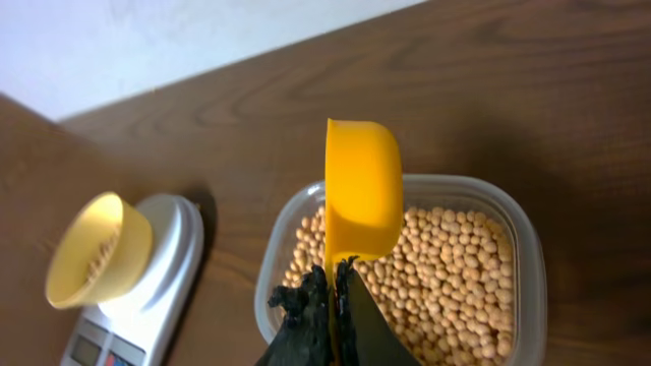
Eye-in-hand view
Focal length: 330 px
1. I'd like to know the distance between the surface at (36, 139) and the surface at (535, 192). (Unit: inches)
Just about 46.5 inches.
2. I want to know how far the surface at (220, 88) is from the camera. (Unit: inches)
The camera is 21.1 inches from the surface at (220, 88).
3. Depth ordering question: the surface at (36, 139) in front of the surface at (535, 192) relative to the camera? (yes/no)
no
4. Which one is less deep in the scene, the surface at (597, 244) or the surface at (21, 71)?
Closer: the surface at (597, 244)
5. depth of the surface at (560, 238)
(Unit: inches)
8.4 inches.
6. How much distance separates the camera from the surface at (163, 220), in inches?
14.5 inches from the camera.
